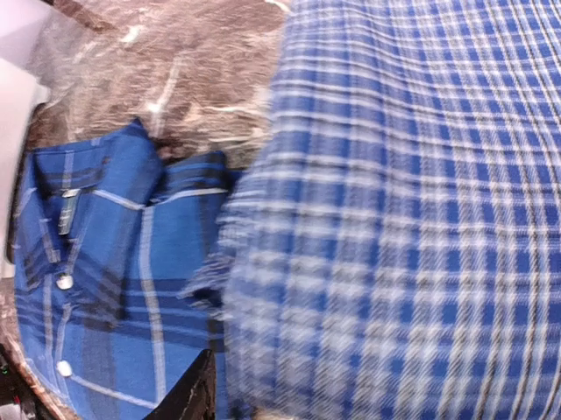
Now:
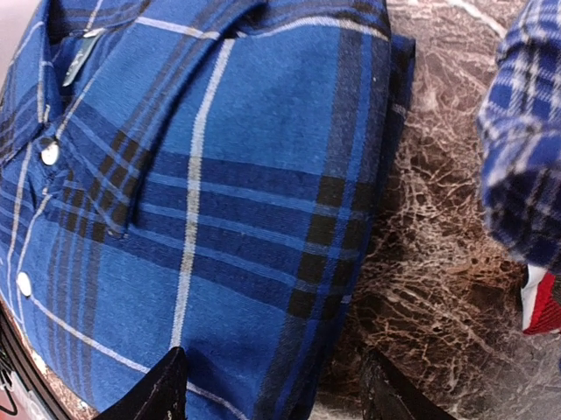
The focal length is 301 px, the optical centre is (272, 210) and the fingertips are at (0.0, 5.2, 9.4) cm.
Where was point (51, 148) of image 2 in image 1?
[62, 279]
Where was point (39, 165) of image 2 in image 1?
[57, 290]
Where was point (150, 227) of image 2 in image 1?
[133, 320]
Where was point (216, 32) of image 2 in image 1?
[139, 204]
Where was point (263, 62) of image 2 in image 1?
[165, 222]
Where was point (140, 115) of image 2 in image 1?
[113, 258]
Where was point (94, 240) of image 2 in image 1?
[104, 332]
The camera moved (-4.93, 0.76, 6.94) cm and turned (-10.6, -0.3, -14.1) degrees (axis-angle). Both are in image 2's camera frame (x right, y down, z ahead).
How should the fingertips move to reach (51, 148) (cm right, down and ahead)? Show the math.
In image 1: (62, 279)
Lens distortion: too large to triangulate
Estimated depth ≈ 11.4 cm
Right of the camera ≈ -10.5 cm
Down from the camera ≈ -3.0 cm
From the fingertips = (right, down, depth) - fingertips = (-10.5, -3.0, 11.4) - (0.0, 5.2, 9.4) = (-10.5, -8.2, 2.0) cm
Between the fingers? no
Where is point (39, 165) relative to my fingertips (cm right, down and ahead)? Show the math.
In image 1: (57, 290)
Lens distortion: too large to triangulate
Estimated depth ≈ 11.8 cm
Right of the camera ≈ -11.7 cm
Down from the camera ≈ -2.2 cm
From the fingertips = (right, down, depth) - fingertips = (-11.7, -2.2, 11.8) - (0.0, 5.2, 9.4) = (-11.7, -7.4, 2.4) cm
Between the fingers? no
